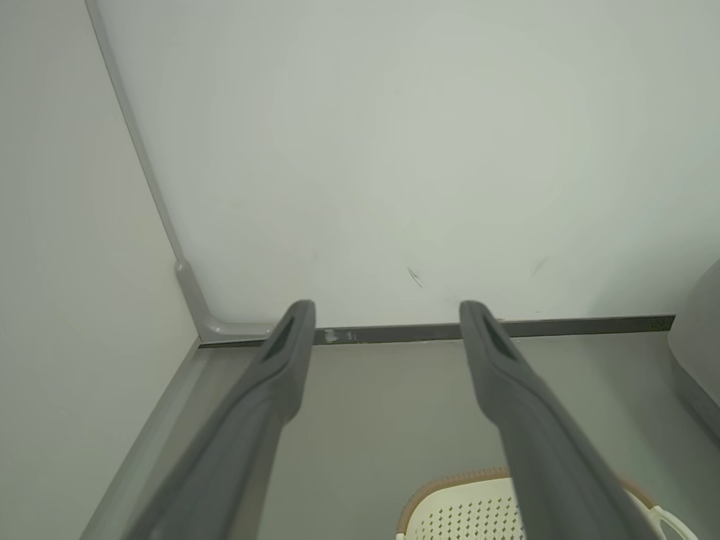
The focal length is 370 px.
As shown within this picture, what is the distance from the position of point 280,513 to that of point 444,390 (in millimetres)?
379

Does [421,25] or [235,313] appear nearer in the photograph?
[421,25]

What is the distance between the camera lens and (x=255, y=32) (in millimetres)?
627

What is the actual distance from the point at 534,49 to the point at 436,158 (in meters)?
0.236

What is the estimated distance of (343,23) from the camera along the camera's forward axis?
1.985 ft

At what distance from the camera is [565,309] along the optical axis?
0.822 metres

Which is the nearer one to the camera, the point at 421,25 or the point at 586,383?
the point at 421,25

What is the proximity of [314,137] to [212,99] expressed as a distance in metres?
0.190

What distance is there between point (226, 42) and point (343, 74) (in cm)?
20.0

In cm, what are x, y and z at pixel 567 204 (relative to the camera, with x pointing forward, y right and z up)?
(69.9, 41.9, 13.3)

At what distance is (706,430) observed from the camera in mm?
584

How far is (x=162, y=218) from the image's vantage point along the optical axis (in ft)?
2.567

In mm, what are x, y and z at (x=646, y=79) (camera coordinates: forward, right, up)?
(577, 492, 330)

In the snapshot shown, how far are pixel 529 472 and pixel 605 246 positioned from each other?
843mm

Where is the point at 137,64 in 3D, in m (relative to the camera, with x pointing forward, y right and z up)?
(0.670, -0.386, 0.357)

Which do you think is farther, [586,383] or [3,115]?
[586,383]

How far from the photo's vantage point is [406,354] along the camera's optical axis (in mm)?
858

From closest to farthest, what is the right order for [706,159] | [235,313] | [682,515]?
[682,515], [706,159], [235,313]

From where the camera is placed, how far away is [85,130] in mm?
607

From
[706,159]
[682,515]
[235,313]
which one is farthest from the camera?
[235,313]

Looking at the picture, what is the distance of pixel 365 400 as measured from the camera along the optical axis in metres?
0.752

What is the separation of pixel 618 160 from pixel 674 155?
0.107 m

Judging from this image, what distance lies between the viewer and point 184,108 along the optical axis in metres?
0.696
